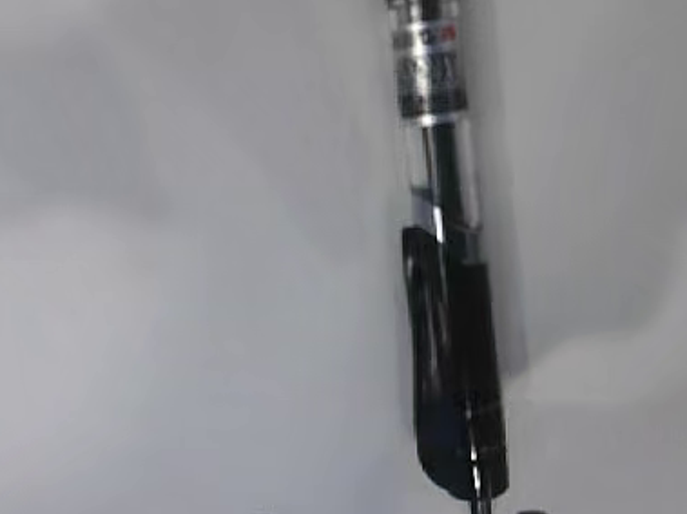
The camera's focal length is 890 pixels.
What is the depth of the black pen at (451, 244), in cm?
14.8
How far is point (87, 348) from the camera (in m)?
0.156
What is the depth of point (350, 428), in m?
0.162
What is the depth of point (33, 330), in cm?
15.5
